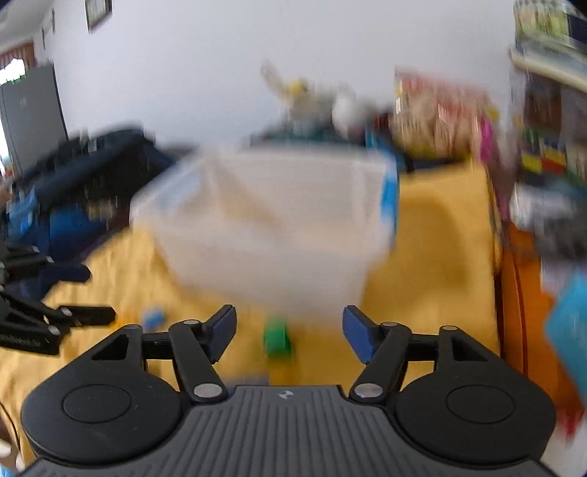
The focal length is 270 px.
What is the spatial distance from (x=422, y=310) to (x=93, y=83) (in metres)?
1.783

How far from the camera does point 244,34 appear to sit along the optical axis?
60.3cm

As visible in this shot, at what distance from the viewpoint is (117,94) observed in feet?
3.285

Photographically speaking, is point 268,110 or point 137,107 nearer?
point 268,110

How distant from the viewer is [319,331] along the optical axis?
0.883 ft

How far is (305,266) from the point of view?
0.214 metres

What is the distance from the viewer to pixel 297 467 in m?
0.034

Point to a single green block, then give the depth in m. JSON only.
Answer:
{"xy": [277, 336], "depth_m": 0.245}

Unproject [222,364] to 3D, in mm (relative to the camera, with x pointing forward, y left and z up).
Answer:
(252, 69, -117)

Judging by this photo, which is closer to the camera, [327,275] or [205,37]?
[327,275]

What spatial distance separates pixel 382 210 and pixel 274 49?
0.654 m

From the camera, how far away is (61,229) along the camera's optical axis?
60.9 centimetres

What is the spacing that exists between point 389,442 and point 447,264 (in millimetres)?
329

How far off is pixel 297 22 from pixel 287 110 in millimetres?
277

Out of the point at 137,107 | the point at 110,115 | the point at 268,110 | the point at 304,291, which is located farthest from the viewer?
the point at 110,115

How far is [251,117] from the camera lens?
2.563ft

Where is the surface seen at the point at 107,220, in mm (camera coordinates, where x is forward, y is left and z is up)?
(760, 612, 90)

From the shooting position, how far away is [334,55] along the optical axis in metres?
0.549
